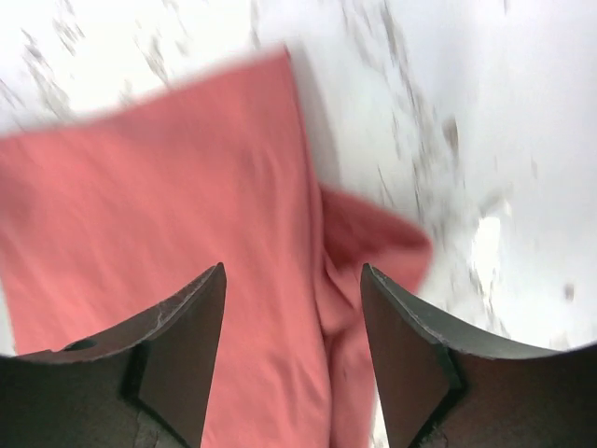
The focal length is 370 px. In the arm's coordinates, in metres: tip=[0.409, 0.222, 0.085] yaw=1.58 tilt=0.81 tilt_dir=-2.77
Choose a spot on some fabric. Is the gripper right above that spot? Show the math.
Fabric: at (121, 204)
Going straight down, the gripper lands at: (326, 251)
Offset right in the picture ≈ -0.143 m
Offset up in the picture ≈ 0.023 m
Picture right, in the arm's axes = (cos(yaw), sin(yaw)) = (cos(1.58), sin(1.58)) = (-0.009, 1.000)
Picture up, in the arm's axes = (-sin(yaw), cos(yaw)) = (-1.000, -0.009)
Move = offset right × picture right + offset up × picture up = -0.143 × (-0.009, 1.000) + 0.023 × (-1.000, -0.009) = (-0.022, -0.143) m
New position = tip + move = (0.409, 0.222) + (-0.022, -0.143) = (0.387, 0.079) m
Distance to move = √((-0.022)² + (-0.143)²) = 0.145 m
Lined up (within 0.02 m)? 0.145 ≥ 0.02, so no
